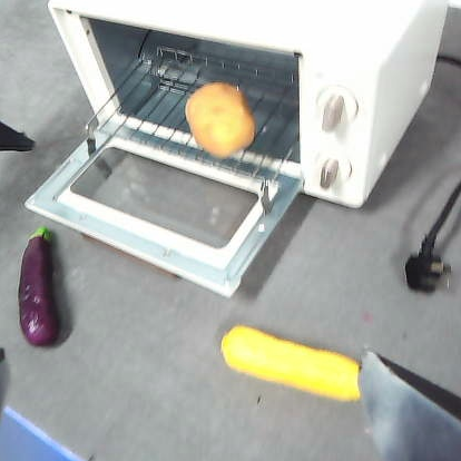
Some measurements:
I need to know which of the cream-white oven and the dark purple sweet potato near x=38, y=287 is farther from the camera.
The dark purple sweet potato, I'd say.

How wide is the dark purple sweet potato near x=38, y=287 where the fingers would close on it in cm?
The dark purple sweet potato near x=38, y=287: about 3.8 centimetres.

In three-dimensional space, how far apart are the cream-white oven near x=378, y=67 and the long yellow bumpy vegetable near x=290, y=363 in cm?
~24.9 centimetres

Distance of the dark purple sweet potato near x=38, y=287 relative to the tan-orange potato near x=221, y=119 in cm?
Best guess: 25.8 centimetres.

